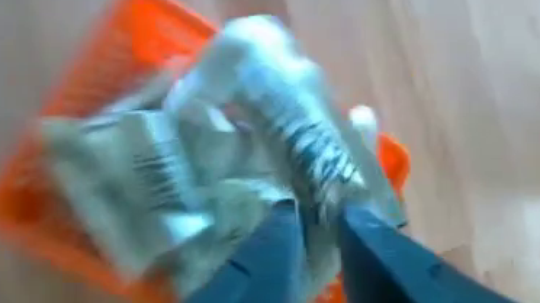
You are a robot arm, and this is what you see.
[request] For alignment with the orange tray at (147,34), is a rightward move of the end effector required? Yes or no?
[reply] no
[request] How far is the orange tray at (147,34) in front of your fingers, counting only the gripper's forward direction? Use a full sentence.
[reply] Depth-wise, along the approach, the orange tray at (147,34) lies in front of the fingers by 113 mm.
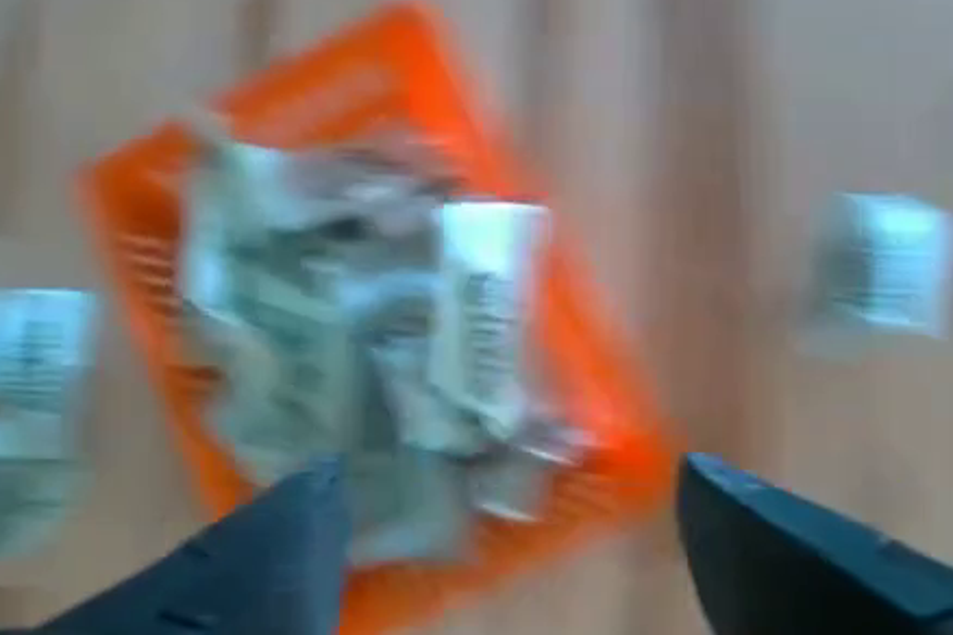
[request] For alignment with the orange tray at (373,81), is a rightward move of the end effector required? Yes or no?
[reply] no
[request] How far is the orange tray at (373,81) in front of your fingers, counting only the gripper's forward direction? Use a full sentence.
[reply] Depth-wise, along the approach, the orange tray at (373,81) lies in front of the fingers by 180 mm.
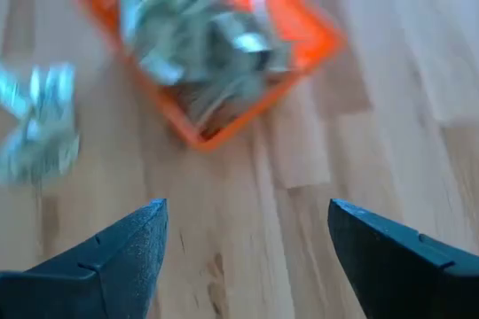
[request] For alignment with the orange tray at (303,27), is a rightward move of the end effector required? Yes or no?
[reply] yes
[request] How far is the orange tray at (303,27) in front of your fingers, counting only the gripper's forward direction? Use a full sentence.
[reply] Depth-wise, along the approach, the orange tray at (303,27) lies in front of the fingers by 102 mm.
